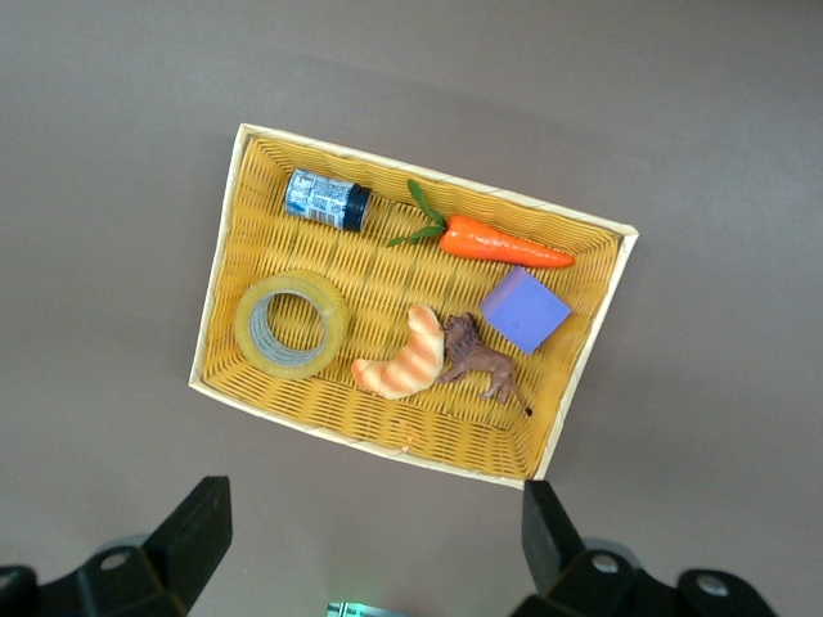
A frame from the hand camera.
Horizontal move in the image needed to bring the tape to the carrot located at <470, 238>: right.
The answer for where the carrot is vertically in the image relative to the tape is up.
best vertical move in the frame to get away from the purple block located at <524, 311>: down
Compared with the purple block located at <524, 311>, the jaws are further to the left in the image.
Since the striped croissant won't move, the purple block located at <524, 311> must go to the left in the image to meet it.
